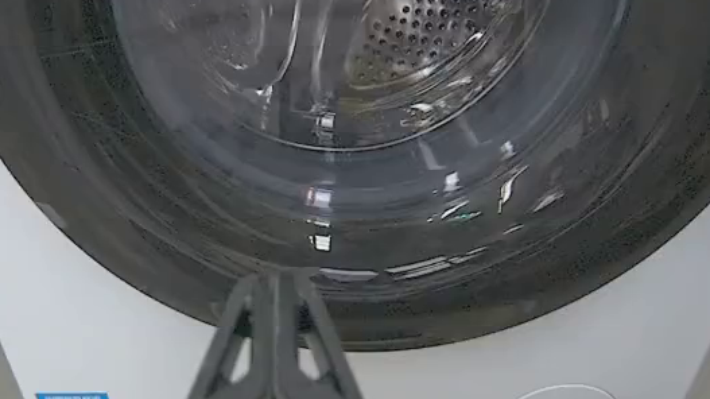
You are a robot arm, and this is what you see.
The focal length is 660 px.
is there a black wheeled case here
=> no
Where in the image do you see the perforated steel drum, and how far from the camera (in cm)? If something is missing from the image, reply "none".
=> (446, 3), 44.7 centimeters
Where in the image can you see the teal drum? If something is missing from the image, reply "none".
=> none
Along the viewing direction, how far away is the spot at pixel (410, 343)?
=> 48.4 centimeters
